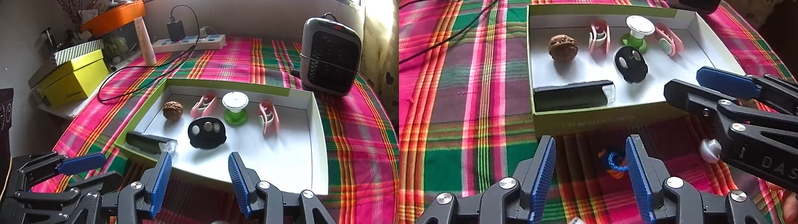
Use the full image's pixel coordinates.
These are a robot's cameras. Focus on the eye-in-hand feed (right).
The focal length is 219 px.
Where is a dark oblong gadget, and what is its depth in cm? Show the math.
Pixel: (573, 94)
Endpoints: (533, 101), (615, 92)
Size in the image = √((615 - 533)² + (101 - 92)²) = 82 px
Real size ≈ 6.7 cm
Distance = focal length × real size / size in the image = 219 × 6.7 / 82 = 17.9 cm
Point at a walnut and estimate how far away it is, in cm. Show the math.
Pixel: (563, 47)
Endpoints: (548, 44), (577, 54)
Size in the image = √((577 - 548)² + (54 - 44)²) = 31 px
Real size ≈ 3.0 cm
Distance = focal length × real size / size in the image = 219 × 3.0 / 31 = 21.2 cm
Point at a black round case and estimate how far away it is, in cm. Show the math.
Pixel: (630, 64)
Endpoints: (622, 47), (639, 82)
Size in the image = √((639 - 622)² + (82 - 47)²) = 39 px
Real size ≈ 4.0 cm
Distance = focal length × real size / size in the image = 219 × 4.0 / 39 = 22.5 cm
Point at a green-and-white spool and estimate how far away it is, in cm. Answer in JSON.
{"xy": [637, 34], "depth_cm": 24.3}
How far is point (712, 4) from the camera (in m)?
0.340
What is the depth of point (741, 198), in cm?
6.0
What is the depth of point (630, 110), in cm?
16.7
